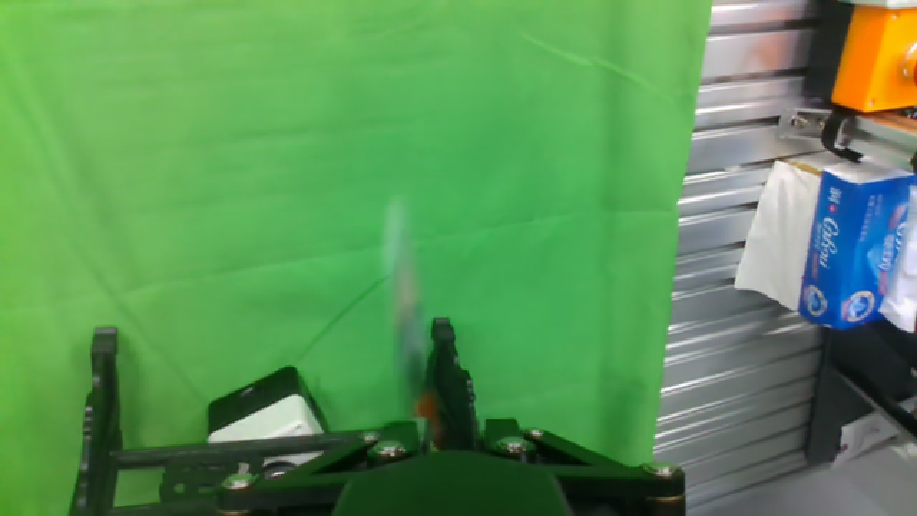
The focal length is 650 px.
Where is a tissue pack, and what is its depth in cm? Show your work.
Pixel: (861, 208)
Edges: (838, 327), (871, 162)
Apparent size = sqrt((871 - 838)**2 + (327 - 162)**2) = 168 px
Real size ~ 14.1 cm
Distance = focal length * real size / apparent size = 650 * 14.1 / 168 = 54.6 cm
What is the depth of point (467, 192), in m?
0.484
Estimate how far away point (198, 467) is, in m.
0.411
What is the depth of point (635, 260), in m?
0.555
